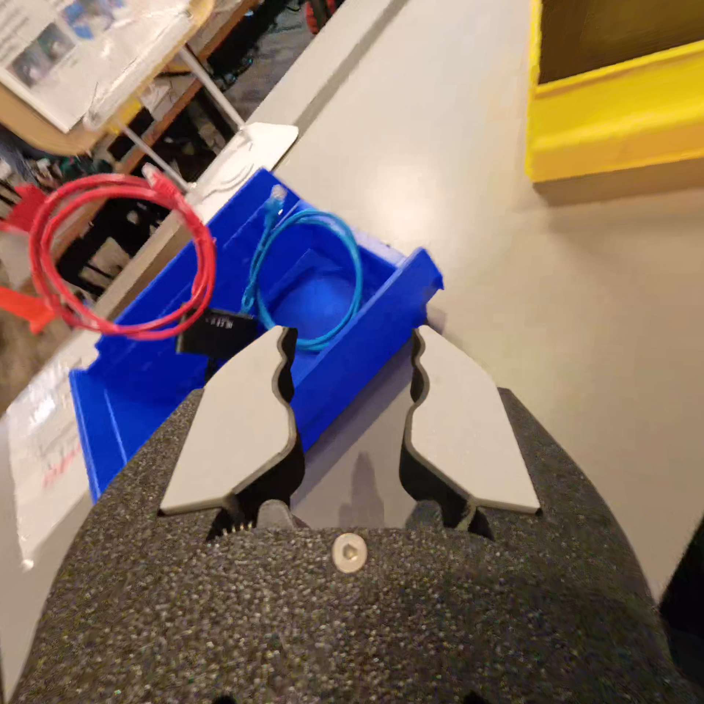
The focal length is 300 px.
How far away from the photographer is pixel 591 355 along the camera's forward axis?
215 millimetres

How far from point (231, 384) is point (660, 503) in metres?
0.25

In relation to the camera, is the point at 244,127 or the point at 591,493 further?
the point at 244,127

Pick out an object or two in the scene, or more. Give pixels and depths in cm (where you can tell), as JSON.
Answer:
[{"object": "blue bin", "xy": [152, 381], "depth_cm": 33.5}, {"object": "black switch", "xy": [217, 335], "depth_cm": 30.5}, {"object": "coiled red ethernet cord", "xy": [133, 333]}, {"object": "coiled blue ethernet cord", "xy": [357, 267]}, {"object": "printed sheet", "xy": [38, 437], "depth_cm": 44.8}]

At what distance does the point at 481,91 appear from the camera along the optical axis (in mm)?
363

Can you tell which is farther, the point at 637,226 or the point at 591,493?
the point at 637,226

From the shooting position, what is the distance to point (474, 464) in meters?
0.07

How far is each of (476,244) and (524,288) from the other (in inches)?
2.59

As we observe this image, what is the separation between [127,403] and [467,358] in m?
0.34

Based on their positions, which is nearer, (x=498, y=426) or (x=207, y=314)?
(x=498, y=426)

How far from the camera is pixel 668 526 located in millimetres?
169

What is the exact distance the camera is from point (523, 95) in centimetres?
33.3

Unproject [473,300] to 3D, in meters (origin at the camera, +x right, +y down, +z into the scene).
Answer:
(0.109, -0.047, 0.266)

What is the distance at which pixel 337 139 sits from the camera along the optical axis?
441 millimetres

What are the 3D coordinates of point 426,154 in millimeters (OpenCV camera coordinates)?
(90, -239, 358)

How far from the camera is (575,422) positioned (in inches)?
8.02

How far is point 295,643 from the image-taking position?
0.04 m

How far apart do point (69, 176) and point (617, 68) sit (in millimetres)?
1791
